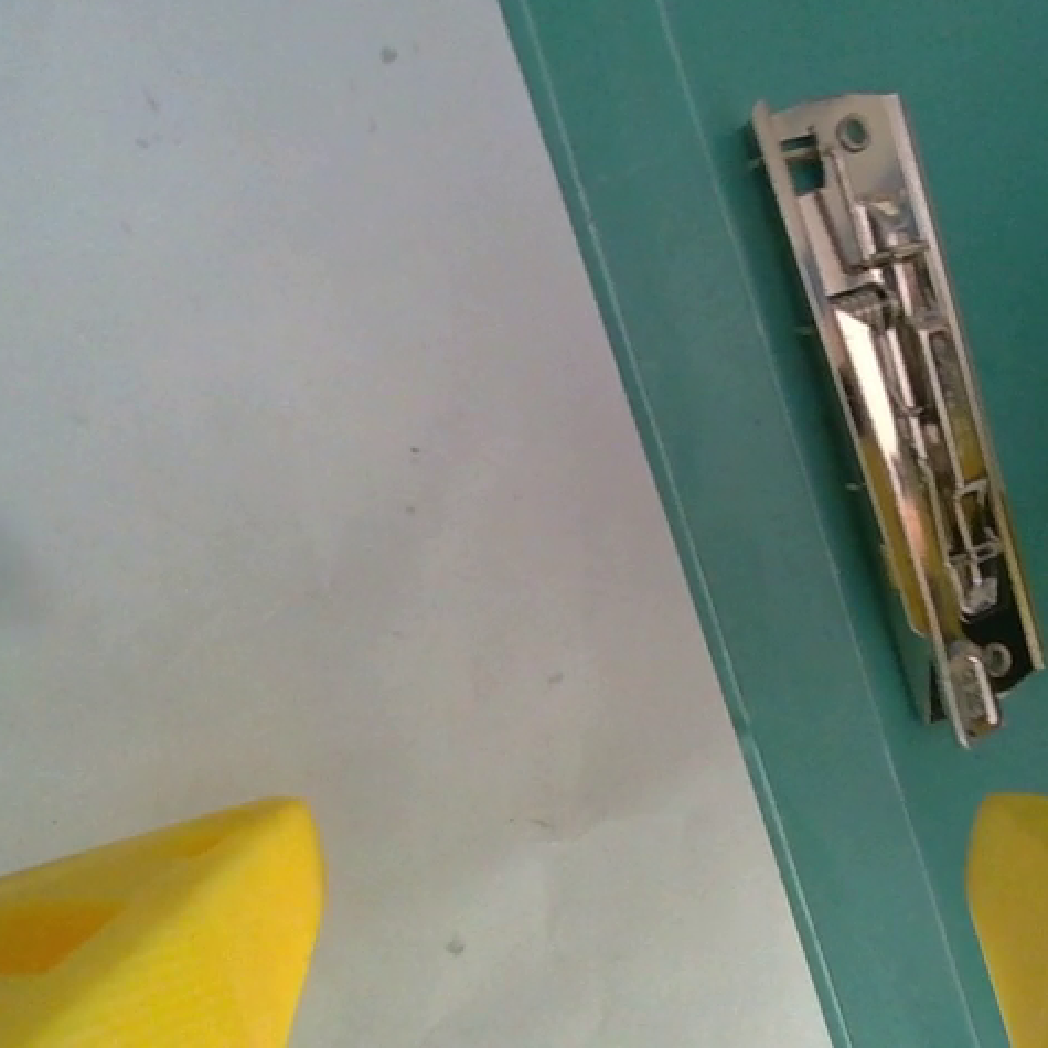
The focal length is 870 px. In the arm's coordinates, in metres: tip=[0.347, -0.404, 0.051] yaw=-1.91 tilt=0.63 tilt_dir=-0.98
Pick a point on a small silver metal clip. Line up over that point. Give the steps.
Small silver metal clip: pixel (837, 155)
Going straight down, the gripper lands at: (565, 783)
Gap right in the picture ≈ 0.041 m
Gap up in the picture ≈ 0.090 m
Picture right, in the arm's axes = (cos(yaw), sin(yaw)) = (cos(-1.91), sin(-1.91)) = (-0.333, -0.943)
Picture up, in the arm's axes = (-sin(yaw), cos(yaw)) = (0.943, -0.333)
Move = gap right × picture right + gap up × picture up = 0.041 × (-0.333, -0.943) + 0.090 × (0.943, -0.333) = (0.071, -0.069) m
Target = tip + move = (0.347, -0.404) + (0.071, -0.069) = (0.418, -0.473) m
Length of the move = √(0.071² + (-0.069)²) = 0.099 m
Lined up before moving (within 0.02 m)? 0.099 ≥ 0.02, so no
